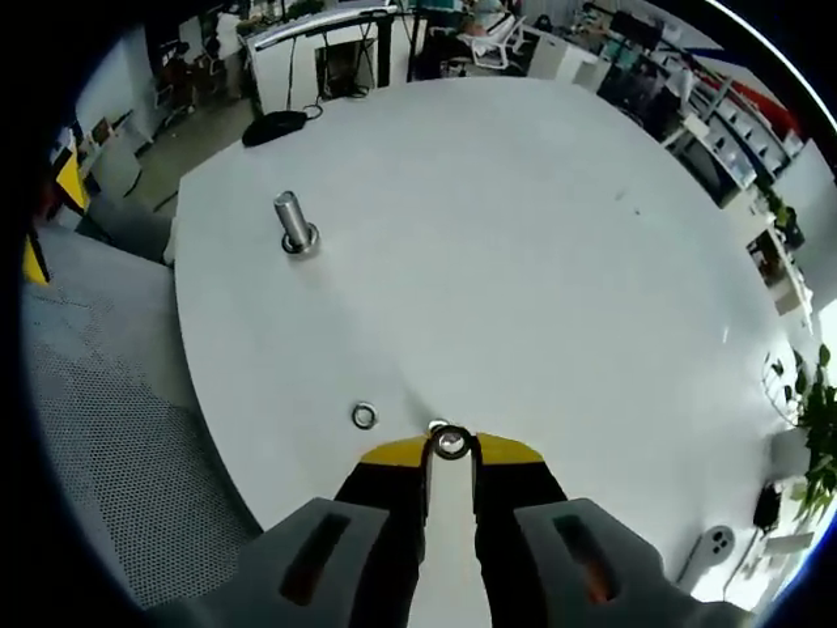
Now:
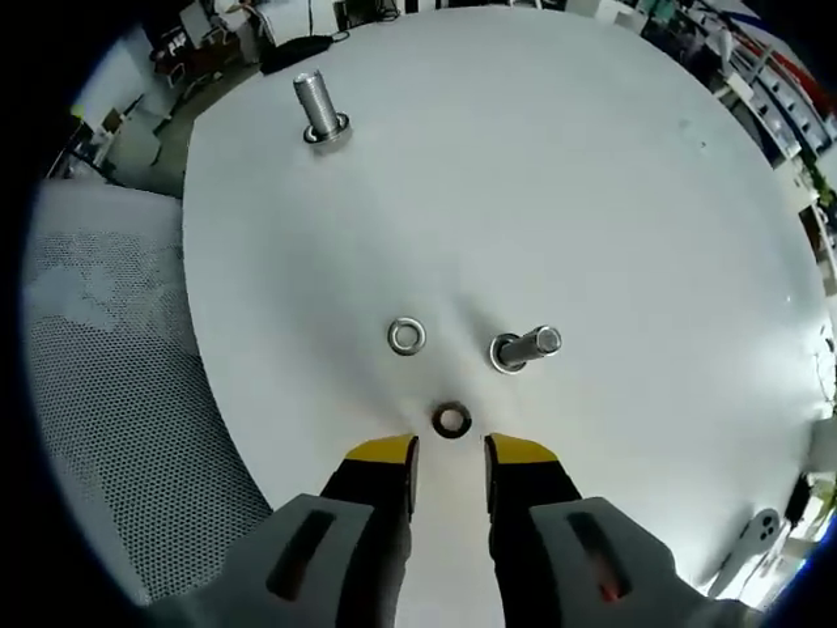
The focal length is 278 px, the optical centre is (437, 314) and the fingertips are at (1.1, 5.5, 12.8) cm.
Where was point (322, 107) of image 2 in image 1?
[297, 226]
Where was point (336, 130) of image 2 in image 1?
[309, 242]
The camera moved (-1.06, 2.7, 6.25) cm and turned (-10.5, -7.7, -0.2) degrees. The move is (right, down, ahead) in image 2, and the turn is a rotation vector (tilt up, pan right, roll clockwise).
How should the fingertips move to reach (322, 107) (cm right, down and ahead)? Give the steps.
Same point in image 1: (297, 226)
Lens distortion: too large to triangulate
Depth ≈ 13.4 cm
Right of the camera ≈ -7.6 cm
Down from the camera ≈ -13.7 cm
Offset = (right, down, depth) - fingertips = (-7.6, -13.7, 13.4) - (1.1, 5.5, 12.8) = (-8.7, -19.2, 0.6) cm
If I closed now, would that point be between the fingertips? no
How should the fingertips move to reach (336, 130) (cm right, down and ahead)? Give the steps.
Same point in image 1: (309, 242)
Lens distortion: too large to triangulate
Depth ≈ 15.5 cm
Right of the camera ≈ -7.1 cm
Down from the camera ≈ -13.0 cm
Offset = (right, down, depth) - fingertips = (-7.1, -13.0, 15.5) - (1.1, 5.5, 12.8) = (-8.2, -18.5, 2.7) cm
If I closed now, would that point be between the fingertips? no
